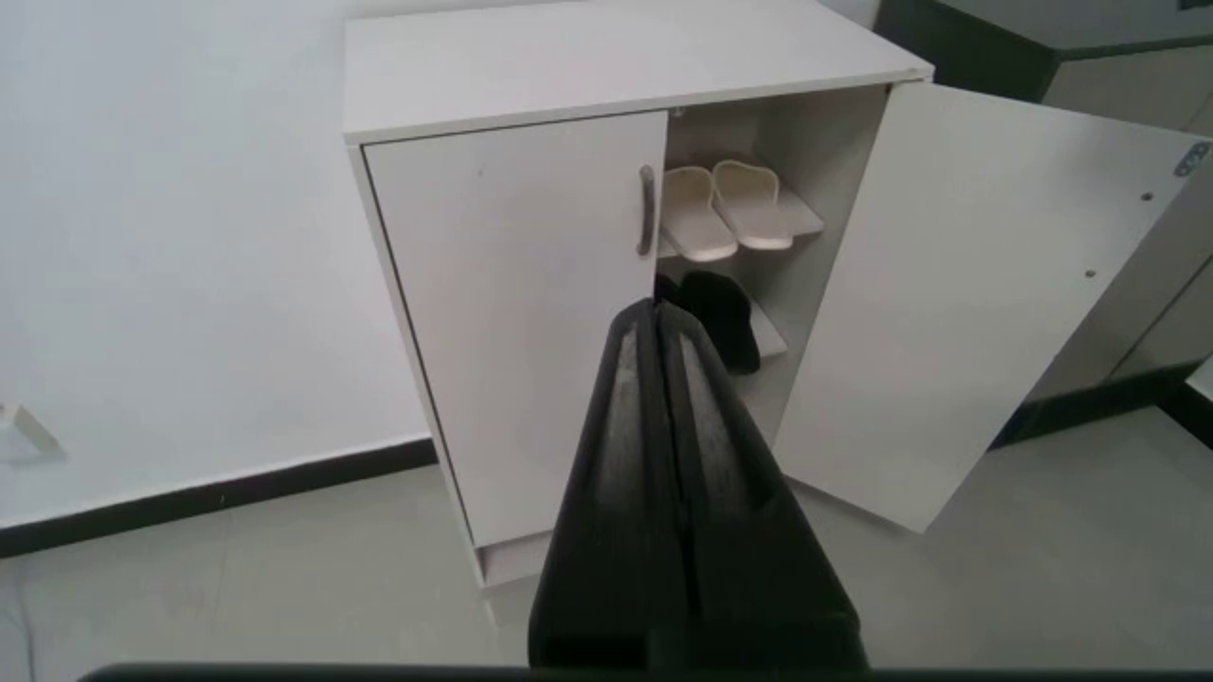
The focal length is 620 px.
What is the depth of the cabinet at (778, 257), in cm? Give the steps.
True size ≈ 76.6 cm
Opposite edges: (397, 306), (1163, 209)
Size in pixels = sqrt((1163 - 397)^2 + (306 - 209)^2) = 772 px
Distance from the camera = focal length * true size / size in pixels = 620 * 76.6 / 772 = 61.5 cm
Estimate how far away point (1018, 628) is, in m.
1.134
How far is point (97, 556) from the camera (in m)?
1.174
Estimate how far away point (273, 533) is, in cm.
121.3
